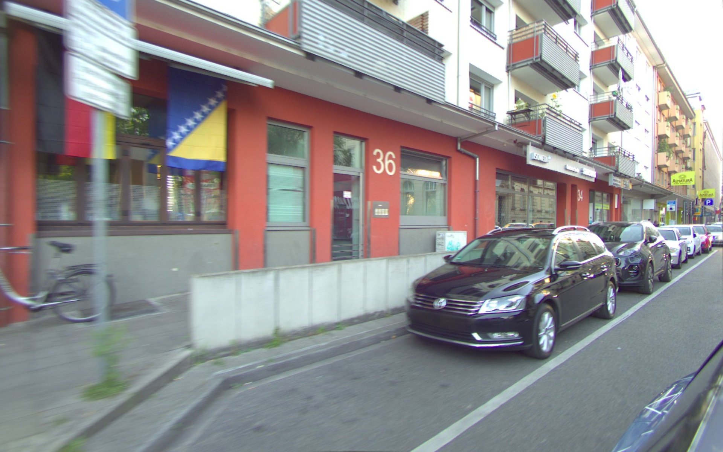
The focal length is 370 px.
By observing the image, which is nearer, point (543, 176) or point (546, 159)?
point (546, 159)

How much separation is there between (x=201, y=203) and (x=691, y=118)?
65.4 metres

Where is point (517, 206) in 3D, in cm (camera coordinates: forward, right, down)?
(5021, 2155, -196)

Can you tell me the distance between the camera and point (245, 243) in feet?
22.2

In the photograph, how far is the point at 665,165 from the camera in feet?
122

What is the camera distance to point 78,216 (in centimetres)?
540

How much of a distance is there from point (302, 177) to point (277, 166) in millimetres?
633

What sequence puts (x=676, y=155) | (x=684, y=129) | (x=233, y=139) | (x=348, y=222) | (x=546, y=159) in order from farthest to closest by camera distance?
(x=684, y=129) > (x=676, y=155) > (x=546, y=159) > (x=348, y=222) > (x=233, y=139)

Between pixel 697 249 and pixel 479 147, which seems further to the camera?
pixel 697 249

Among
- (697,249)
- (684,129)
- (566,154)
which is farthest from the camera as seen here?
(684,129)

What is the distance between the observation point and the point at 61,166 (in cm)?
931

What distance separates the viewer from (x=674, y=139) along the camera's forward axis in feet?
129

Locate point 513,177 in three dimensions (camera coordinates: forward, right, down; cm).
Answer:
(1730, 727, -198)

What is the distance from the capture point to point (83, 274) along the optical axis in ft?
15.3

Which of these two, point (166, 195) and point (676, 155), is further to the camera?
point (676, 155)

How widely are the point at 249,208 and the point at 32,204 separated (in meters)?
3.00

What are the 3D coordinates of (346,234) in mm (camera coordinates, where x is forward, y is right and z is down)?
(10466, -296, 332)

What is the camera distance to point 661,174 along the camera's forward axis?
35460mm

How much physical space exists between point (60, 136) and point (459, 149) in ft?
32.2

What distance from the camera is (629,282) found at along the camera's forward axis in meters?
8.09

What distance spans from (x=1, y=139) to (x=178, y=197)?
2.42 m

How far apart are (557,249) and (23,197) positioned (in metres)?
6.90

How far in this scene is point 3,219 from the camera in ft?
14.8
